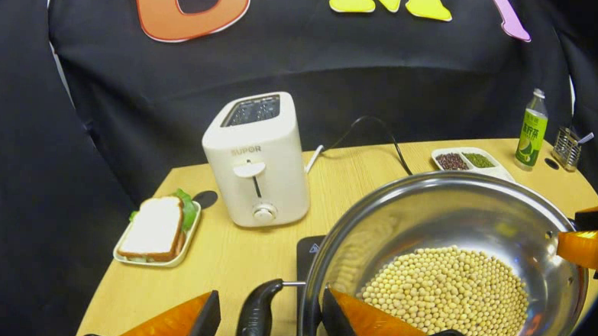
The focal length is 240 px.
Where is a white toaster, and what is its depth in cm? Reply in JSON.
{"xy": [250, 140], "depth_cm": 26.8}
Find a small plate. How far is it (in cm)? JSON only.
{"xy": [118, 258], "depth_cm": 29.8}
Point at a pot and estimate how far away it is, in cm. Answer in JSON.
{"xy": [437, 208], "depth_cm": 19.9}
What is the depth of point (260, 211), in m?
0.325
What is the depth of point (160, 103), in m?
0.515
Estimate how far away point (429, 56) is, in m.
0.417
